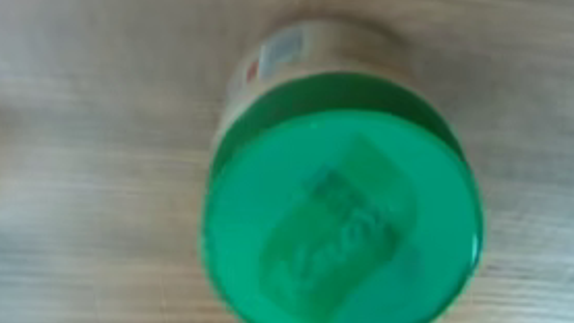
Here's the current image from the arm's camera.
How much more distant from the viewpoint is pixel x=154, y=160 than pixel x=380, y=220? Use a full sentence. Behind pixel x=380, y=220, at a greater camera distance, sits pixel x=154, y=160, by 9.3 cm.
What's the z-distance of pixel x=425, y=197 from the camera? Use a full sentence. The camera is separated from pixel x=425, y=197 by 14.2 cm.
How far away from the viewer does pixel x=552, y=278 sit? Use a full sentence. Measured from the camera, pixel x=552, y=278 is 25.6 cm away.
For the log: distance between pixel x=77, y=48 and pixel x=154, y=160? Use a full sentence. The distance from pixel x=77, y=48 to pixel x=154, y=160 is 4.4 cm.
Distance of pixel x=77, y=48 from the lens? Use a full sentence. Along the camera's viewing axis, pixel x=77, y=48 is 22.1 cm out.
How far is pixel x=552, y=278 from pixel x=380, y=220? Use a full sentence. The distance separating pixel x=552, y=278 and pixel x=380, y=220 is roughly 14.5 cm.
Give the depth of pixel x=160, y=317 relative to the camera. Use a full sentence. Pixel x=160, y=317 lies at roughly 26.5 cm from the camera.
Could you tell me how far apart pixel x=425, y=197 and pixel x=382, y=270 really are? Use a full sentence. The vector from pixel x=425, y=197 to pixel x=382, y=270 has a length of 1.9 cm.
